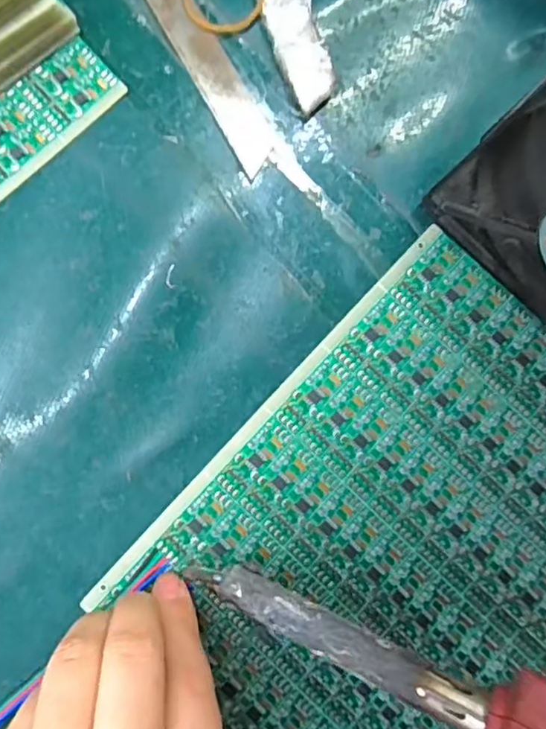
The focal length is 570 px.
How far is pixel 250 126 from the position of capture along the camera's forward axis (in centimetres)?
22.3

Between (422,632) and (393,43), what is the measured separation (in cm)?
23.1

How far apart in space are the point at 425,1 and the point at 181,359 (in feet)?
0.589

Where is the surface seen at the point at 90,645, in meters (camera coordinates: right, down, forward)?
(-0.052, 0.079, 0.164)

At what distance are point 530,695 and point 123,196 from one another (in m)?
0.203

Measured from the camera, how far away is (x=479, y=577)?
225mm

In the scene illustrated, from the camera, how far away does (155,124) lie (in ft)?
0.718

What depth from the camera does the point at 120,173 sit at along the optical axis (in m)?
0.217

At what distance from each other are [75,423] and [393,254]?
139mm

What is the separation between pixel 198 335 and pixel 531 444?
13.3cm

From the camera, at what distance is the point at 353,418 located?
0.222 m

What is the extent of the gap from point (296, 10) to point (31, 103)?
0.112m

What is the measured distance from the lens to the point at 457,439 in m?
0.225

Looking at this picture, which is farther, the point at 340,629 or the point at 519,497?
the point at 519,497

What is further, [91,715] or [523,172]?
[523,172]

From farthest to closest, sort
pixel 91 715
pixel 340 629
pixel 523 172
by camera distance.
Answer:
1. pixel 523 172
2. pixel 340 629
3. pixel 91 715

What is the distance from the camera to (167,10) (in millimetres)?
221

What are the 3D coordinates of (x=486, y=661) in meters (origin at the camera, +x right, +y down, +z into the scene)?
(0.078, 0.109, 0.225)

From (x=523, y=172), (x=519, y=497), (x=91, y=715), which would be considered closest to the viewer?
(x=91, y=715)

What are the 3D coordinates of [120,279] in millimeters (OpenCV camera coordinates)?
(-59, -33, 216)

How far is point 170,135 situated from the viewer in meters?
0.219

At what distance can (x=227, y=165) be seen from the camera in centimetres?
22.1
